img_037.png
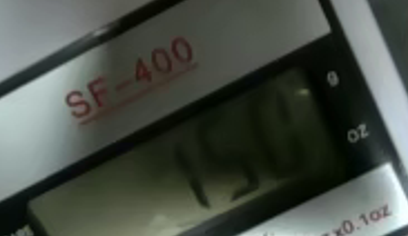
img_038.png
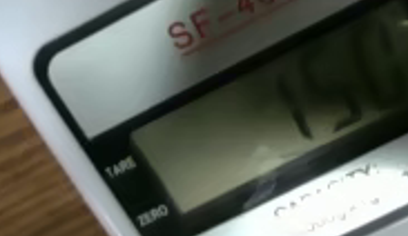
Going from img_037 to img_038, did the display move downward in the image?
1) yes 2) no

2

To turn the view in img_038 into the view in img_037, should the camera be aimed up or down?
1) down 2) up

2

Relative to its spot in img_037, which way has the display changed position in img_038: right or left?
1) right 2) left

1

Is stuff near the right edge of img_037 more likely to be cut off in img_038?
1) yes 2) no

1

